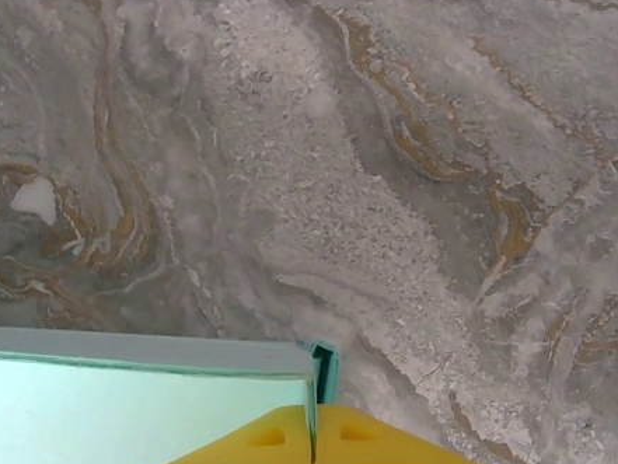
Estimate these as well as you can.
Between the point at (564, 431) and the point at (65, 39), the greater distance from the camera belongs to the point at (65, 39).
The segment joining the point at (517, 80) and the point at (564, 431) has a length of fourteen centimetres.
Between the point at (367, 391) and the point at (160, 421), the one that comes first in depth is the point at (160, 421).
